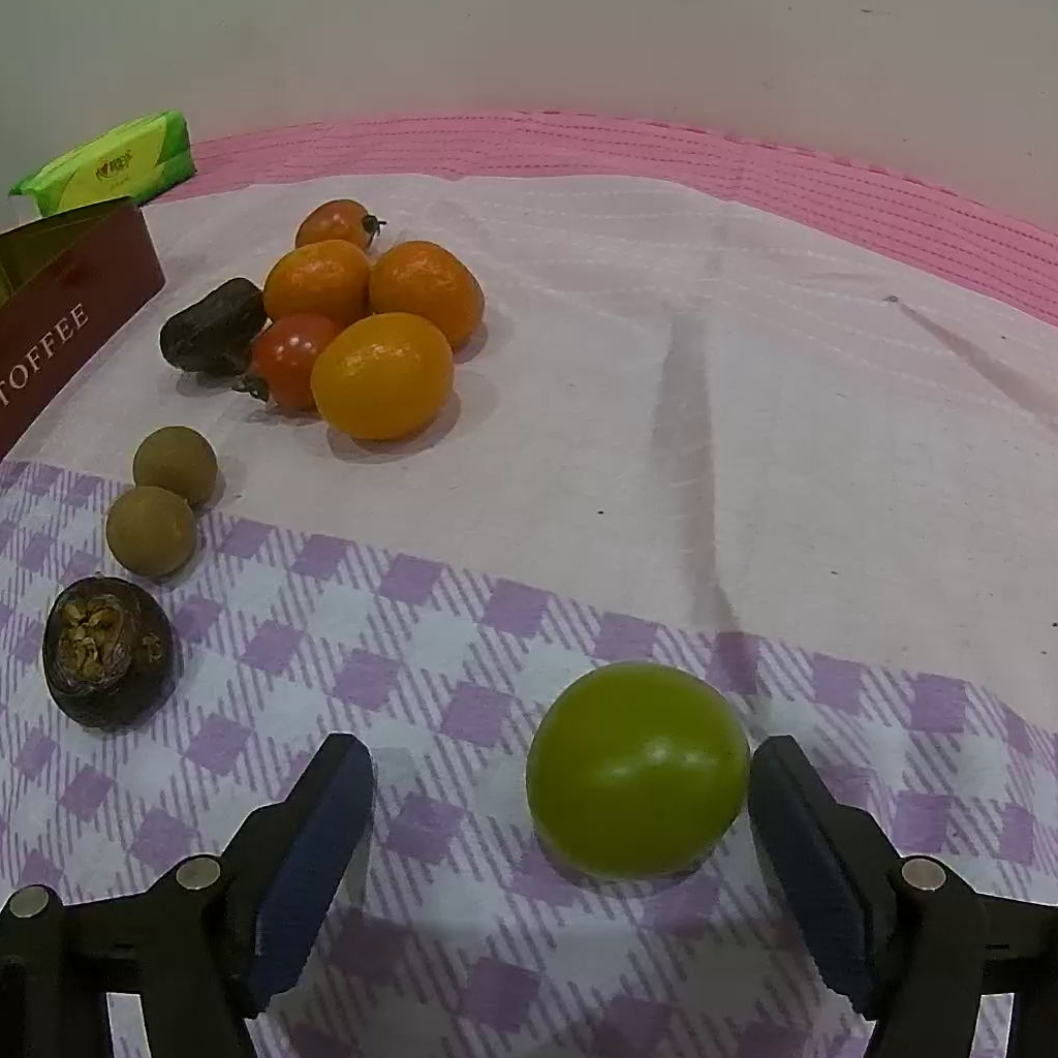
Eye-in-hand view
Question: Not the length, the width: how wide is the green fruit located at (638, 765)? Tell me briefly.
Answer: That'd be about 3.6 centimetres.

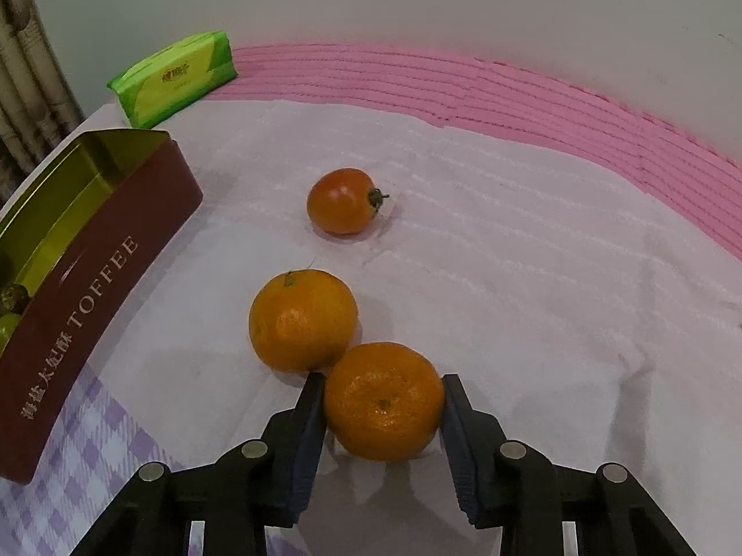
Question: Not the length, the width: how wide is the small orange tomato located at (343, 202)? Tell me briefly.
Answer: That'd be about 3.3 centimetres.

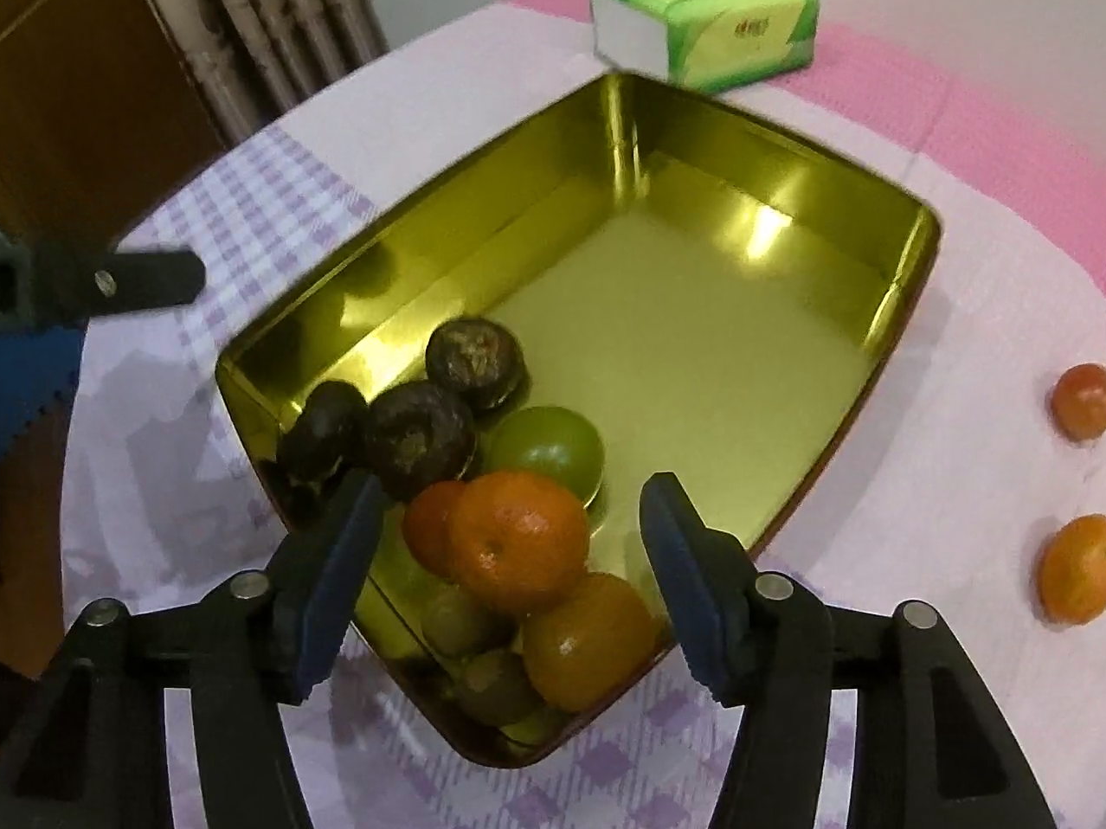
Question: Not the length, the width: how wide is the orange located at (517, 531)? Tell me briefly.
Answer: That'd be about 3.5 centimetres.

